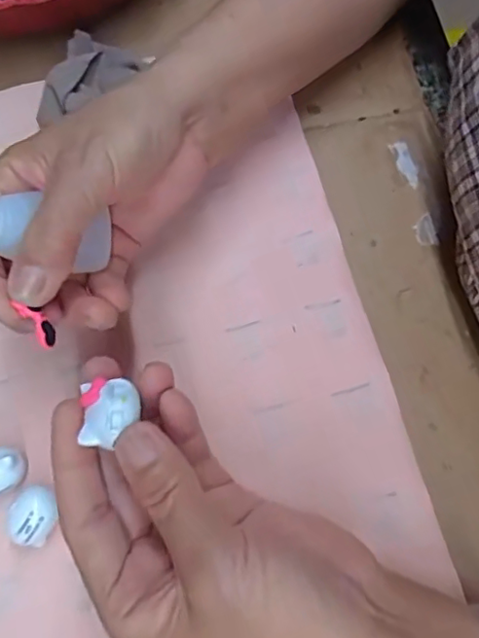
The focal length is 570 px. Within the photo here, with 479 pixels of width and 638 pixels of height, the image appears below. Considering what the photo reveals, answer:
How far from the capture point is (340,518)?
26.9cm

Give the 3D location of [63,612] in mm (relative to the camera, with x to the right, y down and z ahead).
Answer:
(-76, 126, 264)

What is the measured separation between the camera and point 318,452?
27.8cm

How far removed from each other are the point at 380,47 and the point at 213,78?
0.160 m

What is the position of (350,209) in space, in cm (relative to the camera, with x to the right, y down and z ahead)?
(6.3, -6.3, 31.6)

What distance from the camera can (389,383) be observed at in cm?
28.2

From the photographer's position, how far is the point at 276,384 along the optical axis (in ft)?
0.939

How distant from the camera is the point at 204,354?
0.294 meters

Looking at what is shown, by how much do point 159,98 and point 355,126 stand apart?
14.6 cm

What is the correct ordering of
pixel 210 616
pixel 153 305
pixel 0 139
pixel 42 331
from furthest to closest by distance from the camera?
pixel 0 139, pixel 153 305, pixel 42 331, pixel 210 616

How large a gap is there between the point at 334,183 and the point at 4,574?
0.256 m

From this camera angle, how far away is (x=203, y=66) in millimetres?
254

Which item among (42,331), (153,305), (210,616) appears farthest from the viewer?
(153,305)

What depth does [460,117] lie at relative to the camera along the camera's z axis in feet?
0.797

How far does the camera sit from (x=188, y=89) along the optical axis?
24.8 centimetres

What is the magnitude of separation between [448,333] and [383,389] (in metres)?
0.047

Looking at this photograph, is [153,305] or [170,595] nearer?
[170,595]

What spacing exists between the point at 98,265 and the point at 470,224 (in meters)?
0.166

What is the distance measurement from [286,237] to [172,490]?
162 mm

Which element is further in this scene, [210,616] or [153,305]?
[153,305]

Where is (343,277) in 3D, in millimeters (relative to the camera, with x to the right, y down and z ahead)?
(56, -24, 302)

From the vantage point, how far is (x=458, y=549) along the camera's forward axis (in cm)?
26.2

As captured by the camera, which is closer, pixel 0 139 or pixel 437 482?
pixel 437 482
